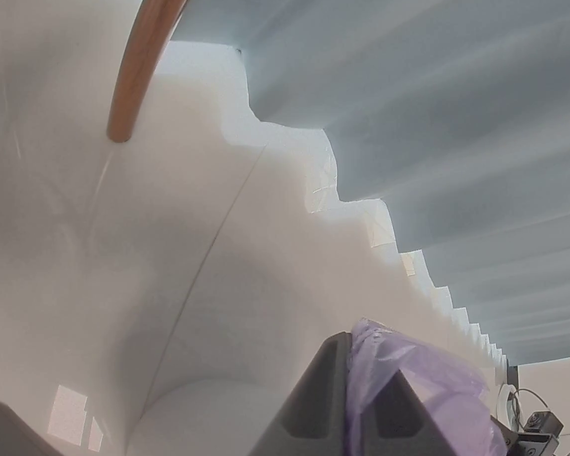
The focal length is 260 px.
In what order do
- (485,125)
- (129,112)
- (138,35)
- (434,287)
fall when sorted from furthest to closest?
1. (434,287)
2. (485,125)
3. (129,112)
4. (138,35)

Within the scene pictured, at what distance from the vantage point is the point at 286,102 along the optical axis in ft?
1.038

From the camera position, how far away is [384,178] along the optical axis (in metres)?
0.381

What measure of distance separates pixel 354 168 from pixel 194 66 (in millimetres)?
295

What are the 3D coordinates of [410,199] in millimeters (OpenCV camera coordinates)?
(252, -55, 479)

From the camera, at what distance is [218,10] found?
0.248 meters

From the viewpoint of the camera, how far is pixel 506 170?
339 millimetres

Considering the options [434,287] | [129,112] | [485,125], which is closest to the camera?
[129,112]

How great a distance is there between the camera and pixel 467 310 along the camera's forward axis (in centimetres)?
78.6

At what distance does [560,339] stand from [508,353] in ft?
1.134

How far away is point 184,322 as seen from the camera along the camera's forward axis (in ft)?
0.878

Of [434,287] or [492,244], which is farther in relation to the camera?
[434,287]

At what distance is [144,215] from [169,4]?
0.200m

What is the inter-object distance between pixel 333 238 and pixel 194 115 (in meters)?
0.296

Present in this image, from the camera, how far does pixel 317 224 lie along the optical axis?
0.436m

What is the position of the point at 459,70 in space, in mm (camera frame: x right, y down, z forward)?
(220, -207, 249)

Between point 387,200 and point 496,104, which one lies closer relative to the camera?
point 496,104

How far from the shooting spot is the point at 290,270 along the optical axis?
14.97 inches

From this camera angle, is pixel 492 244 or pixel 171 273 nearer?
pixel 171 273

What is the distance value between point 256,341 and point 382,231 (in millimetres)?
378

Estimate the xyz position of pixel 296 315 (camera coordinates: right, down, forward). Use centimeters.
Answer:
(1.4, 12.7, 36.9)

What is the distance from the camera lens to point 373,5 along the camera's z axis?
0.630 ft

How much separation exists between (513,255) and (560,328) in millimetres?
726
